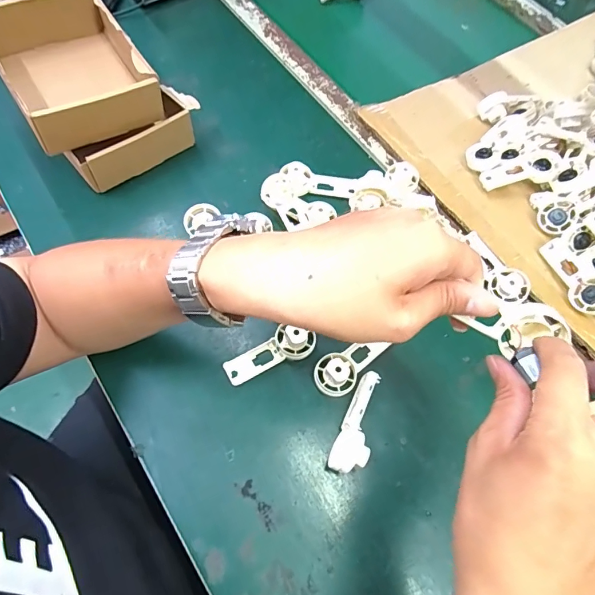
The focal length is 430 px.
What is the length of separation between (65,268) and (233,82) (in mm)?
386

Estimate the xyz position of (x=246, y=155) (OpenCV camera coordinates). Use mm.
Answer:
(-64, -177, 531)

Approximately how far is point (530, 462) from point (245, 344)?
0.28 metres

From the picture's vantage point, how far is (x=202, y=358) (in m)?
0.42

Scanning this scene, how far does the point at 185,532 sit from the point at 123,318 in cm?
18.6

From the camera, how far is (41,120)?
40.2 cm

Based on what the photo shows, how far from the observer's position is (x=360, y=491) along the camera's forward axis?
1.237 feet

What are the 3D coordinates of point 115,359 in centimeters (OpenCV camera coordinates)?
(-17.4, 5.9, 40.8)

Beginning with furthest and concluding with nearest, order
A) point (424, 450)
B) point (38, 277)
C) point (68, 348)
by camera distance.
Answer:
1. point (424, 450)
2. point (68, 348)
3. point (38, 277)

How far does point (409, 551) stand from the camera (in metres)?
0.36

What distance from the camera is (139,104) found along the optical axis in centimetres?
44.6

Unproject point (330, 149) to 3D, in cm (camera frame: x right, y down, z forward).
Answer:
(4.3, -19.1, 55.0)

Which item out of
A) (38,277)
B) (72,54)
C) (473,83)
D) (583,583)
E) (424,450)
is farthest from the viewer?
(473,83)

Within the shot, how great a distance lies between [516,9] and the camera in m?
0.74

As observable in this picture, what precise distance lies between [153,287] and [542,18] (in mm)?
841

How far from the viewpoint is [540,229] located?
502 millimetres

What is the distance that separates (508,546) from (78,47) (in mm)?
624

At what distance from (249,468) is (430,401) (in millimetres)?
185

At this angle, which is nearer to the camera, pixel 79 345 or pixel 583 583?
pixel 583 583

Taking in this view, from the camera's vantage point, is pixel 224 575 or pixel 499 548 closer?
pixel 499 548

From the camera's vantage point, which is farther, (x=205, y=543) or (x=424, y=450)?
(x=424, y=450)

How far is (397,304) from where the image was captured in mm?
223

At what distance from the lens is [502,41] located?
2.357 feet
